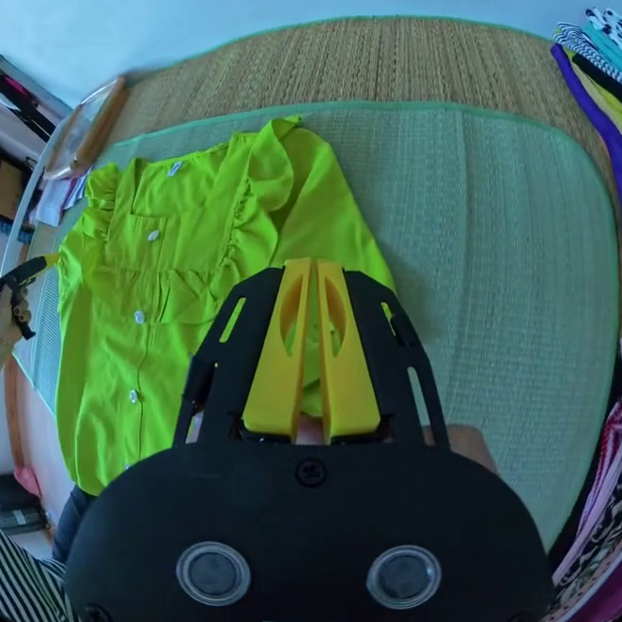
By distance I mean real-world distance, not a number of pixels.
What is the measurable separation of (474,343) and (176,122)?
2.645ft

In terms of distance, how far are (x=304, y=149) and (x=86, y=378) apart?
72.0 cm

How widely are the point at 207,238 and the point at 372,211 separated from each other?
0.289 m

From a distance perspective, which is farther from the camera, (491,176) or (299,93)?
(299,93)

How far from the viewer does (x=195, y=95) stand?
51.5 centimetres

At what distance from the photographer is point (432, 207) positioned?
327 millimetres

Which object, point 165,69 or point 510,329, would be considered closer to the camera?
point 510,329

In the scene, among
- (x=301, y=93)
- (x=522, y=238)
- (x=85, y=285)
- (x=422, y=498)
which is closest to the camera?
(x=422, y=498)

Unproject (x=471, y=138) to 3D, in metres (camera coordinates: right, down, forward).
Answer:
(0.257, -0.263, 0.311)

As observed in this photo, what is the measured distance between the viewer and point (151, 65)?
1.934ft

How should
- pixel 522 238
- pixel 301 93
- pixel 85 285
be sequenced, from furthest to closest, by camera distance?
1. pixel 85 285
2. pixel 301 93
3. pixel 522 238

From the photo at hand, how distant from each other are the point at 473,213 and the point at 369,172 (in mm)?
167

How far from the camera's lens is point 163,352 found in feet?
1.464

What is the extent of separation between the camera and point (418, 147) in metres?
0.337

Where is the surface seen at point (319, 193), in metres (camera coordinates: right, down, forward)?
(0.013, -0.175, 0.367)

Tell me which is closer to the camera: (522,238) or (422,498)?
(422,498)

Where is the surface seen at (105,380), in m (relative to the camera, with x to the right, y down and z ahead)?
(-0.465, 0.174, 0.491)

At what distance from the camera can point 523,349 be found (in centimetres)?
27.9

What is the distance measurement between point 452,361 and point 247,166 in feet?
1.448

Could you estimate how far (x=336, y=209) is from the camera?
36.2 centimetres

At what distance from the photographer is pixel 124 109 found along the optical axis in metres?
0.652

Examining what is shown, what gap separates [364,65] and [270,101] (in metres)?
0.214

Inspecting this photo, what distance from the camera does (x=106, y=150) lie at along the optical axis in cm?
63.9
